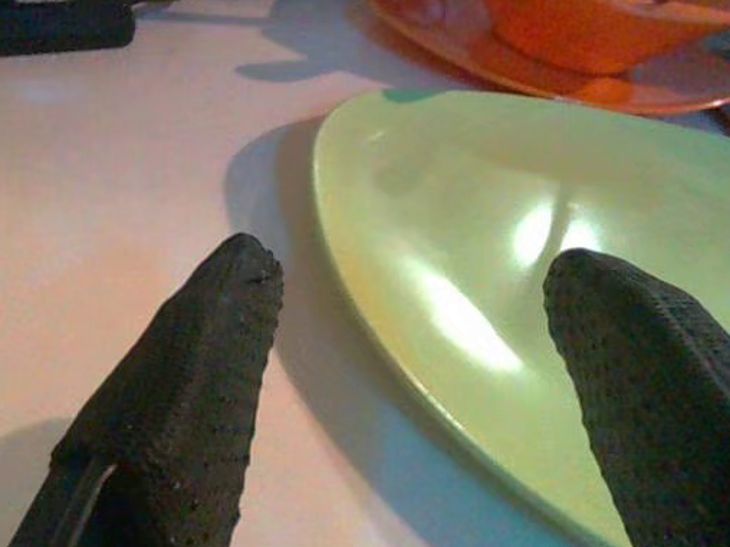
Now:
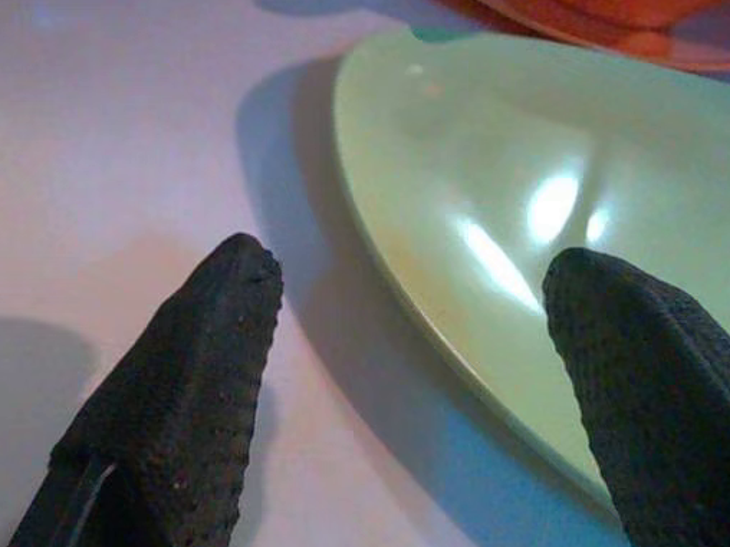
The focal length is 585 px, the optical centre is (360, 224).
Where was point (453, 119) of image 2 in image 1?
[424, 174]
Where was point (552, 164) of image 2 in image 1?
[519, 210]
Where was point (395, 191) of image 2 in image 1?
[372, 245]
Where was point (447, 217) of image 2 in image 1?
[421, 267]
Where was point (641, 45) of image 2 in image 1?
[601, 91]
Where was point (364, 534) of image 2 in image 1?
out of view
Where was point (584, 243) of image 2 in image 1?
hidden
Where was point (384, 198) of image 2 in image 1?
[361, 253]
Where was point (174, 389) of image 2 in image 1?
on the gripper
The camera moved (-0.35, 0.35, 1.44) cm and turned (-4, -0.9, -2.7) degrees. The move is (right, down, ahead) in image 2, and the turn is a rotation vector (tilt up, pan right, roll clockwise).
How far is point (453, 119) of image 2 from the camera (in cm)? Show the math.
Match in image 1: (424, 174)
Lens distortion: small
With the camera's turn undone = (424, 174) rotated by (4, 0.9, 2.7) degrees = (437, 136)
Parallax in y = 136 - 119 = 17 px
Pixels from centre = 136 - 224 = -88 px
Depth = (focal length * move down - pixels from centre * move ahead) / parallax = (585 * 0.35 - (-88) * 1.44) / 17 = (204.75 - (-126.72)) / 17 = 331.47 / 17 = 19.5 cm
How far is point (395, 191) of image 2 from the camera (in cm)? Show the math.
Match in image 1: (372, 245)
Lens distortion: small
With the camera's turn undone = (372, 245) rotated by (4, 0.9, 2.7) degrees = (381, 205)
Parallax in x = 381 - 395 = -14 px
Pixels from centre = 381 - 360 = 21 px
Depth = (focal length * move right - pixels from centre * move ahead) / parallax = (585 * (-0.35) - 21 * 1.44) / (-14) = (-204.75 - 30.24) / (-14) = -234.99 / (-14) = 16.8 cm
